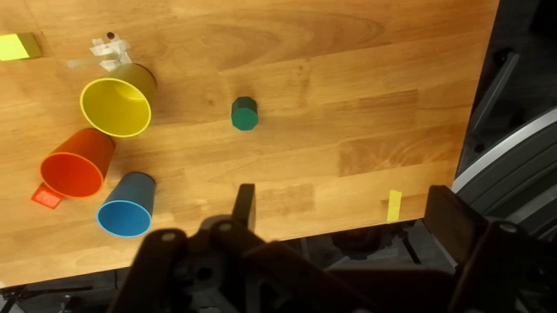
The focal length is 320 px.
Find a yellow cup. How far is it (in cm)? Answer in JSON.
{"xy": [119, 94], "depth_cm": 44.7}
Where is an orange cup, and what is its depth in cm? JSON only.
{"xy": [74, 166], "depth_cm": 47.0}
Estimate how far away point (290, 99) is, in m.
0.487
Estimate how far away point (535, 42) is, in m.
1.211
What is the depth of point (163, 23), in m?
0.408
